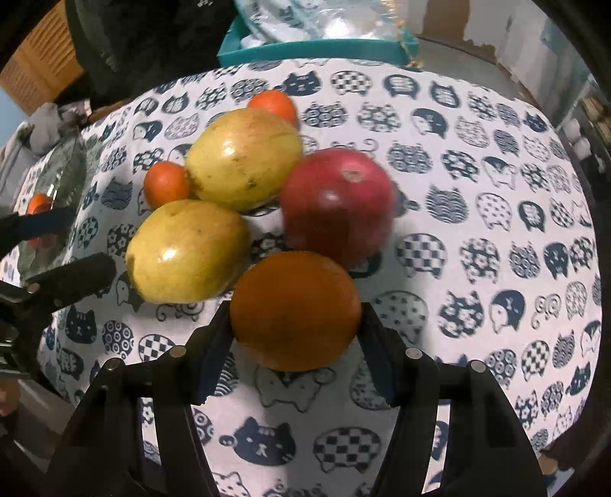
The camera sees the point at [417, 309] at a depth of 13.9 centimetres.
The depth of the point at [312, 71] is 19.7 centimetres.
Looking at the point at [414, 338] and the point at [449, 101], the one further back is the point at [449, 101].
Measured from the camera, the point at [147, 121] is 21.6 centimetres away.
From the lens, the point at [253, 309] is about 9.3 centimetres away.
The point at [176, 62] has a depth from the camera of 41.8 centimetres.
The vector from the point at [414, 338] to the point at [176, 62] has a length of 73.4 centimetres.
